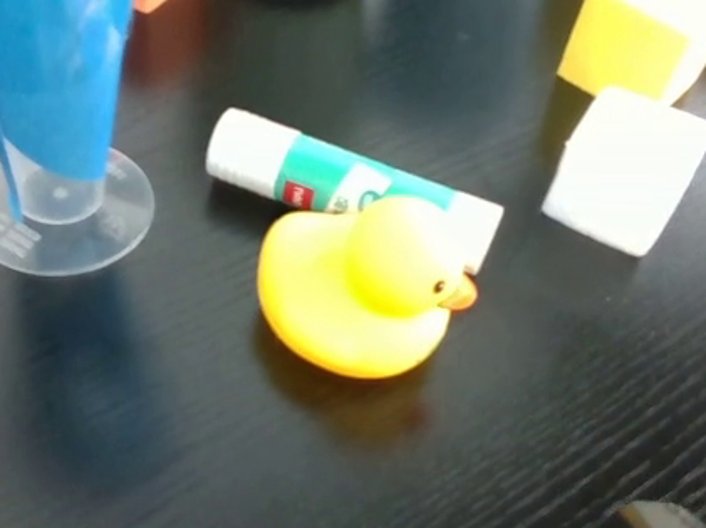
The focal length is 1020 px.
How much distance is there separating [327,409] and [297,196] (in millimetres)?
67

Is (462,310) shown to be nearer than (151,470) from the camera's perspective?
No

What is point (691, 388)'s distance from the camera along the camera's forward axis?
275 millimetres

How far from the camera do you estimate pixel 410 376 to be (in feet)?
0.862

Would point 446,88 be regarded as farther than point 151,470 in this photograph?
Yes

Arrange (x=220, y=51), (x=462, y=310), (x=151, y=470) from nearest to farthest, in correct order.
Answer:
(x=151, y=470)
(x=462, y=310)
(x=220, y=51)

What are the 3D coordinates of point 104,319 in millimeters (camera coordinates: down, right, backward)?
(14, -64, -260)

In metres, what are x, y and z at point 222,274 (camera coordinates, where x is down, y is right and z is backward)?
(0.003, -0.036, -0.277)

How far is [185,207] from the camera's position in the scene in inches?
11.51

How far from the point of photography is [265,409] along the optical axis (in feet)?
0.815

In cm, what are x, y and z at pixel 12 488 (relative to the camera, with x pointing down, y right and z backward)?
(5.0, -7.6, -22.4)

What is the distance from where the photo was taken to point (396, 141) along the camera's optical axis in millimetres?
326

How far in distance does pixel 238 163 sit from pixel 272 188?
0.012m

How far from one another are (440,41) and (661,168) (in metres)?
0.110

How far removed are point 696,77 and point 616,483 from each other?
17.4cm

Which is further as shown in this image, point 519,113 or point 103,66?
point 519,113

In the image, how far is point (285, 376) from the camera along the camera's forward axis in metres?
0.257

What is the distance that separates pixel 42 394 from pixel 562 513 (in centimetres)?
12.7

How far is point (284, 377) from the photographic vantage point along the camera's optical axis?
0.256 meters

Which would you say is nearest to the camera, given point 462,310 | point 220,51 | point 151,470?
point 151,470

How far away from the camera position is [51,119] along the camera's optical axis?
9.37 inches

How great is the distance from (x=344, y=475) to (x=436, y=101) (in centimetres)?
15.0

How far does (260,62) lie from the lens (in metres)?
0.343
